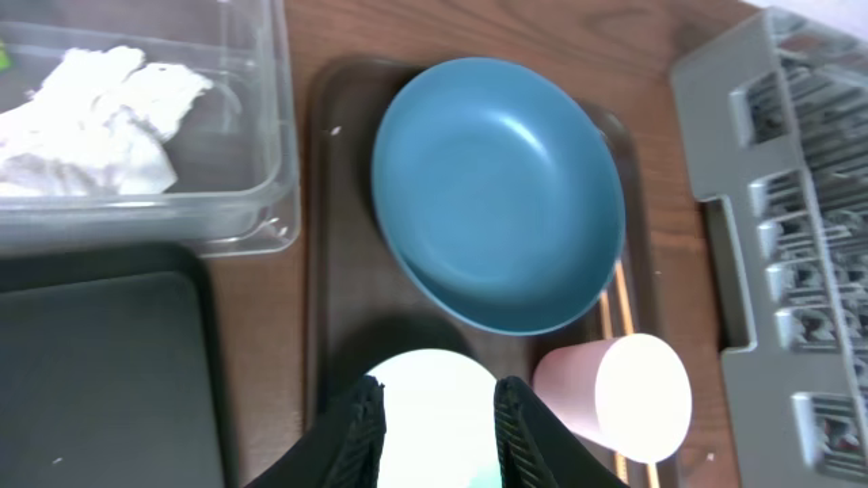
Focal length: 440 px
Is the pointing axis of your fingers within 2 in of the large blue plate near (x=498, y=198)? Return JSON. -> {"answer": false}
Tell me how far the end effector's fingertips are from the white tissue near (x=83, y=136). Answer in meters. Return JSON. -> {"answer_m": 0.255}
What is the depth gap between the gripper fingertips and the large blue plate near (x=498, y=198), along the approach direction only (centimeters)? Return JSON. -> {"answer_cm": 26.8}
